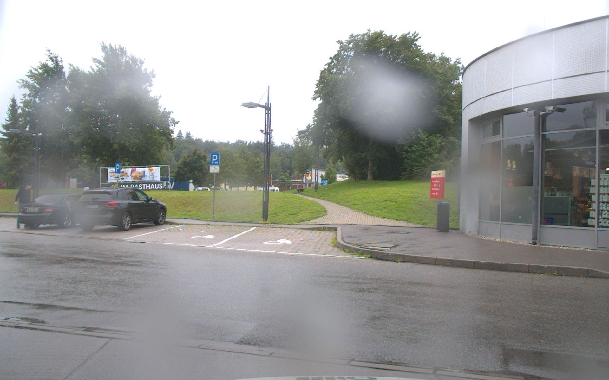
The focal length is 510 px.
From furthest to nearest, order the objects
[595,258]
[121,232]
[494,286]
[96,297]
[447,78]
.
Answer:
[447,78] → [121,232] → [595,258] → [494,286] → [96,297]

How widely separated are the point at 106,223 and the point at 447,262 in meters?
13.8

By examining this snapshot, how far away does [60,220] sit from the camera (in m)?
21.3

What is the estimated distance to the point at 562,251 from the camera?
11.7 metres

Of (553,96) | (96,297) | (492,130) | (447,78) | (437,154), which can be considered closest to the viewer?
(96,297)

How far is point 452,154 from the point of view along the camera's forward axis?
41.4 meters

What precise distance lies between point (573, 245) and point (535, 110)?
3.59 meters

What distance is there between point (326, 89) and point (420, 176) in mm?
10476

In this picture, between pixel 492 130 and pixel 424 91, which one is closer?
pixel 492 130

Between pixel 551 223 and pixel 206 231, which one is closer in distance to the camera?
pixel 551 223

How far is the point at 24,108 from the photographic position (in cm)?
5181

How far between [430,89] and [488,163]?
26509 millimetres

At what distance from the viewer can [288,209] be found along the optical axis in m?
25.8

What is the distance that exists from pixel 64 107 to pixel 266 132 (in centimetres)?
3950

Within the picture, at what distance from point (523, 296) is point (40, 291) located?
23.7 feet

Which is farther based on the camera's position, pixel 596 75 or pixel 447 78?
pixel 447 78

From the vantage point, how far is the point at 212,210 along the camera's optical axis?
27.9m

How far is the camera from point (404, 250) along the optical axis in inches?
470

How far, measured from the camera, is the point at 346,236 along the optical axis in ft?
50.5

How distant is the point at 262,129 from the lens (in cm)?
2323

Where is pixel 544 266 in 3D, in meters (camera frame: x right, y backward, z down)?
(4.47, -9.75, 1.45)

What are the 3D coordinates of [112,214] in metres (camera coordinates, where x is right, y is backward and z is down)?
(-7.43, -19.32, 1.00)

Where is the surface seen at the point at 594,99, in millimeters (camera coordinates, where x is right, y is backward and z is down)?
(7360, -13244, -2151)
